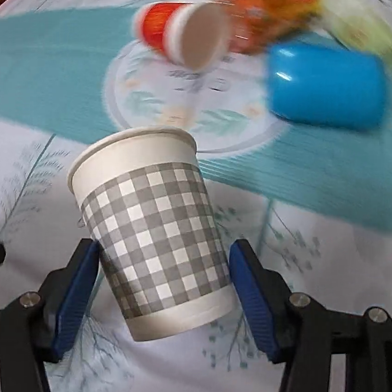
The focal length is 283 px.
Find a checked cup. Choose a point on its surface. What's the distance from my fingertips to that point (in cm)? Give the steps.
Where the fingertips would meet: pixel (166, 248), depth ≈ 12.9 cm
Checked cup: pixel (154, 231), depth ≈ 10.4 cm
Forward = object depth − fingertip depth = 10.4 − 12.9 = -2.5 cm
Right of the fingertips ≈ -0.5 cm
Down from the fingertips ≈ -1.4 cm
Distance = √(forward² + right² + down²) = √((-2.5)² + (-0.5)² + (-1.4)²) = 2.9 cm
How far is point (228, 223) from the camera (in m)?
0.195
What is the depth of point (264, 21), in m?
0.232
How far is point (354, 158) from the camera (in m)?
0.198
